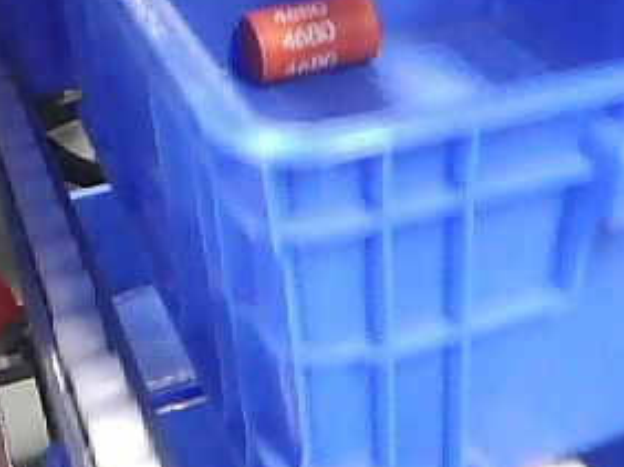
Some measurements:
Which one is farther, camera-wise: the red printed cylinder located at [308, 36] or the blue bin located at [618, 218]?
The red printed cylinder is further away.

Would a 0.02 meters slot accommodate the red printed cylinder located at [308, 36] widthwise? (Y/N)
N

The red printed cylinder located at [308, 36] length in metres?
It measures roughly 0.093 meters.

